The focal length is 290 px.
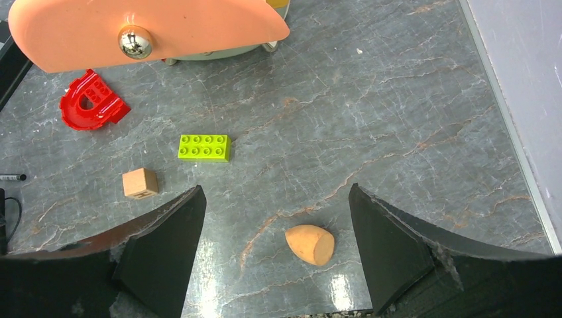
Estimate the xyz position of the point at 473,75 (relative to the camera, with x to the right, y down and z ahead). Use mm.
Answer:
(254, -110, 372)

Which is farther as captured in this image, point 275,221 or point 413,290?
point 275,221

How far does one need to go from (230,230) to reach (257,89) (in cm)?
19.7

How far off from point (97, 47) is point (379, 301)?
9.84 inches

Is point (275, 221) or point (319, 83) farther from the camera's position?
point (319, 83)

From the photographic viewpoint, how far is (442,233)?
8.5 cm

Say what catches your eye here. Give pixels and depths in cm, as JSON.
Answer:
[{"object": "orange sponge", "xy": [311, 245], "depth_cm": 29.9}]

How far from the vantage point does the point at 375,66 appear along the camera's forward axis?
1.289 feet

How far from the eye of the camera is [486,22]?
0.407 meters

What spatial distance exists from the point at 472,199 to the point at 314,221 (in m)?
0.185

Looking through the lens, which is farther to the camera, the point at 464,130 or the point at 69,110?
the point at 69,110

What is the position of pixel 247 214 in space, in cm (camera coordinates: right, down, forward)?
(-4.0, 6.8, 35.7)

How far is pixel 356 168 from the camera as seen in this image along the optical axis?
0.356m

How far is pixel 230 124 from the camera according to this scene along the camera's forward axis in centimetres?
39.5

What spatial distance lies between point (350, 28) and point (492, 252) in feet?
1.348

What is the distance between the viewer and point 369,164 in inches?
14.01

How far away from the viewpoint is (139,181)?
35.5 cm

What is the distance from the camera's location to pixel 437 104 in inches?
14.46
